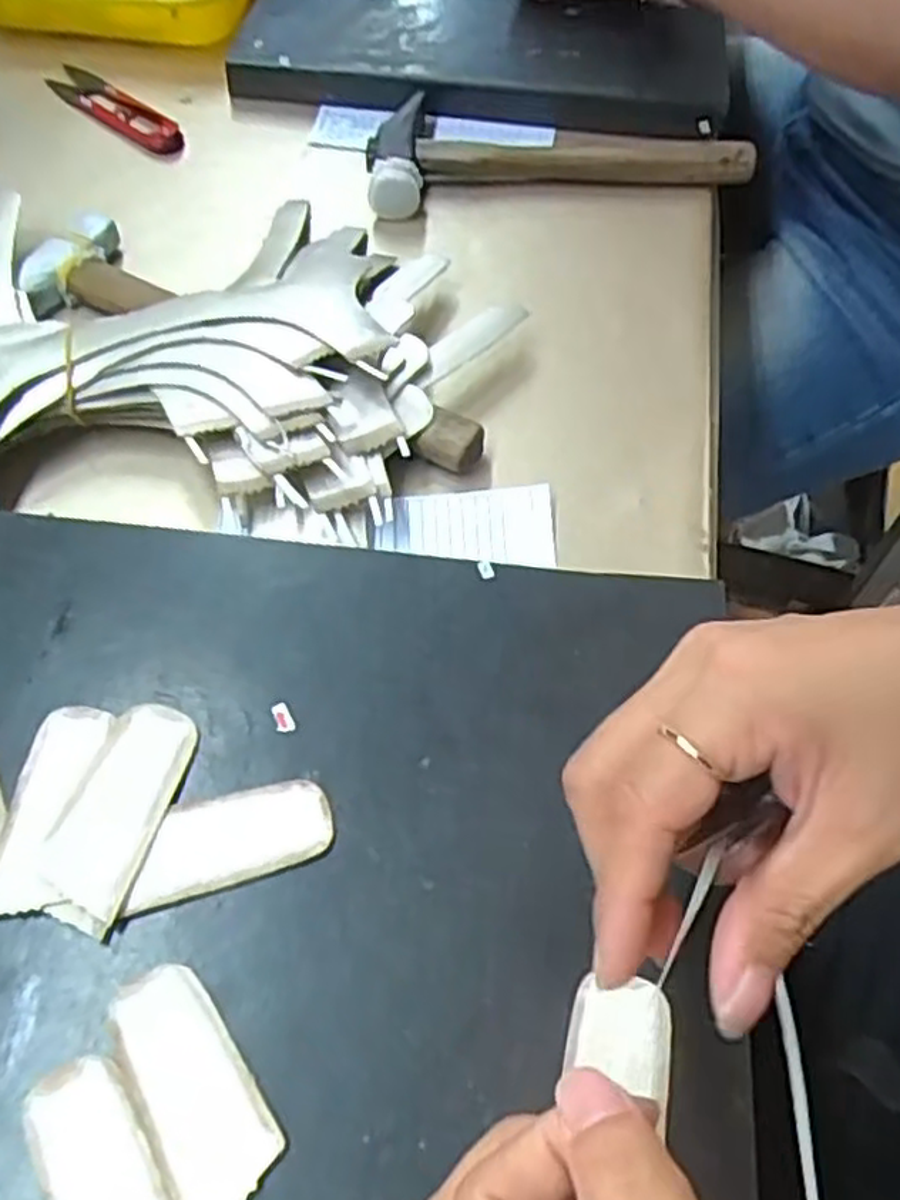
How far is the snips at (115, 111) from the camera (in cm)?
55.9
